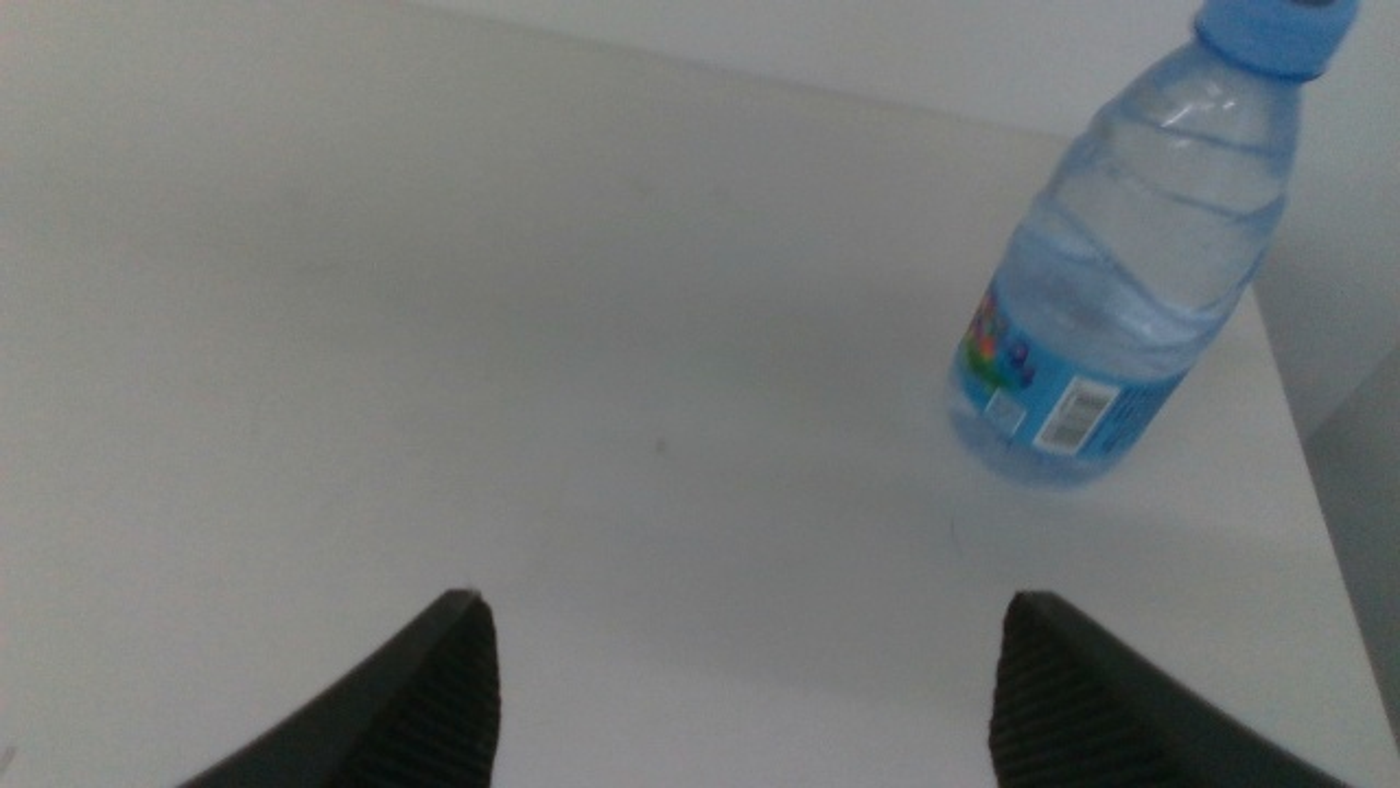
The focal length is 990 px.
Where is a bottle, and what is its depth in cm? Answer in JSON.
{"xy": [1140, 239], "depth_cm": 26.3}
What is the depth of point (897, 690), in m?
0.282
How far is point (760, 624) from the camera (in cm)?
29.0
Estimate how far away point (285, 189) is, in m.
0.383
